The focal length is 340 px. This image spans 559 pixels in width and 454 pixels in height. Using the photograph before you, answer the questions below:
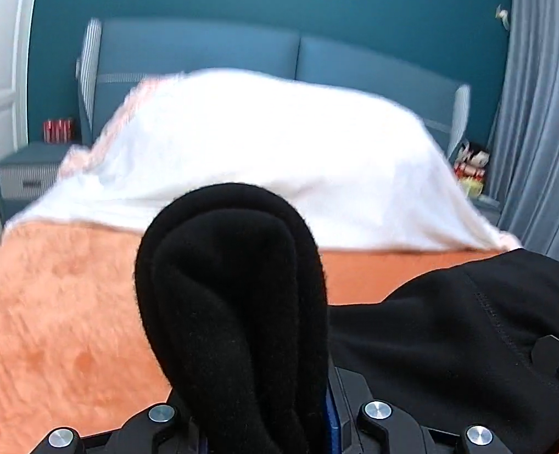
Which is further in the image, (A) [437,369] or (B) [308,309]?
(A) [437,369]

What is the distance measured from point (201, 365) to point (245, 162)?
2.736 ft

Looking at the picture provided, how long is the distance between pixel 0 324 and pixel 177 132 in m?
0.70

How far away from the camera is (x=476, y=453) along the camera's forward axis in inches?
2.30

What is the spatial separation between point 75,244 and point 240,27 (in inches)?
47.37

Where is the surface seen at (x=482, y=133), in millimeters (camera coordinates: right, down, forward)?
(1318, -643, 1887)

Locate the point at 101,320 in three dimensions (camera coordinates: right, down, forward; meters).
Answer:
(-0.306, 0.154, 0.512)

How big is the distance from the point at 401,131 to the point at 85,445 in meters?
1.08

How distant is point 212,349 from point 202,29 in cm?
158.6

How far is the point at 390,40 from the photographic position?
5.129 feet

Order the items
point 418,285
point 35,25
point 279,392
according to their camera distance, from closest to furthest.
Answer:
point 279,392 < point 418,285 < point 35,25

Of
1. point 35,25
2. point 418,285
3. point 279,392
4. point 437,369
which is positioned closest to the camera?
point 279,392

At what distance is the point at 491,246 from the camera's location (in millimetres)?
1104

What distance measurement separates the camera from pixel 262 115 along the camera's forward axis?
943 mm

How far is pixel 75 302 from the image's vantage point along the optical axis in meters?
0.53

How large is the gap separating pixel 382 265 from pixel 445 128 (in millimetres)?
1228

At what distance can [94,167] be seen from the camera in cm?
104.3

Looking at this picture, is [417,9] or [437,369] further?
[417,9]

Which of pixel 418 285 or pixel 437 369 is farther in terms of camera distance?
pixel 418 285

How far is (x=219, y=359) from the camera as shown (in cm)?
7.6

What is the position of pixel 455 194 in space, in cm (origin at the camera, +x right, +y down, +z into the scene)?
(59.5, -12.2, 104.5)

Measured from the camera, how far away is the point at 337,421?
81 millimetres

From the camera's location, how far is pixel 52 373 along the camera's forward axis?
0.39 meters
